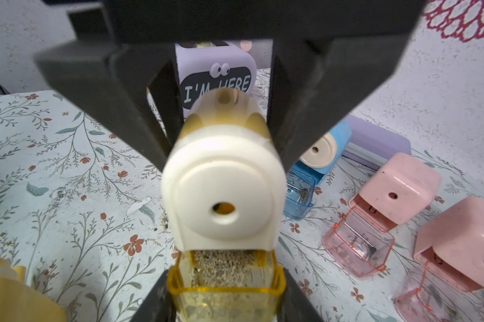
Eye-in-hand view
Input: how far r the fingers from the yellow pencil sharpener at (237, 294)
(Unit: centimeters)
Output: Approximately 1.5 centimeters
